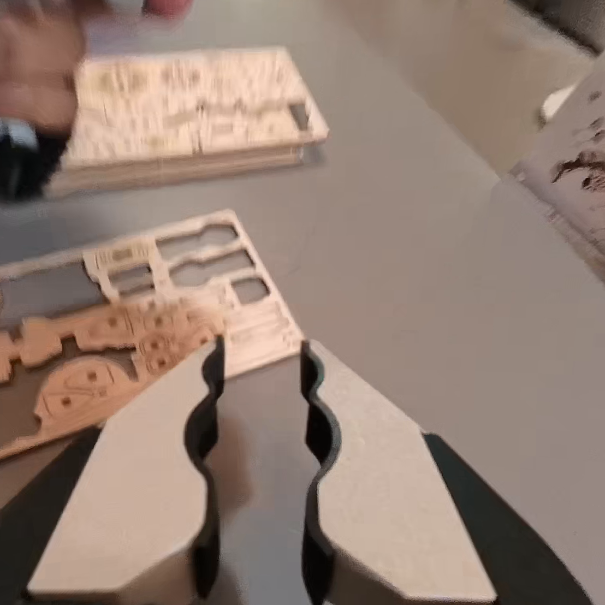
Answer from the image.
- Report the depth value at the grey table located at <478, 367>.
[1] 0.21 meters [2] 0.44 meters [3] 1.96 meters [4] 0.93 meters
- 1
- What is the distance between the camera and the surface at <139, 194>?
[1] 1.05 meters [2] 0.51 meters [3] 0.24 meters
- 3
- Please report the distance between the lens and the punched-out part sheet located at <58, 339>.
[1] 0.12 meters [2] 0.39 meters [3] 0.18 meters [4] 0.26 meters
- 3
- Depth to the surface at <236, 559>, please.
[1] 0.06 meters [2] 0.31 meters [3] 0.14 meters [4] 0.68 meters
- 3
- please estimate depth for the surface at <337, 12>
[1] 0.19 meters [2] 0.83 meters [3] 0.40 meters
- 3
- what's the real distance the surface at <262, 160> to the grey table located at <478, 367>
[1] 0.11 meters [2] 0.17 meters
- 2
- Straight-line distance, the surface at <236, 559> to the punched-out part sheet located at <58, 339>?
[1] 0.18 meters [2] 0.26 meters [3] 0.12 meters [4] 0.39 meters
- 3
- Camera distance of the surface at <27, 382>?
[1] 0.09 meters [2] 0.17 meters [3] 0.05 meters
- 2
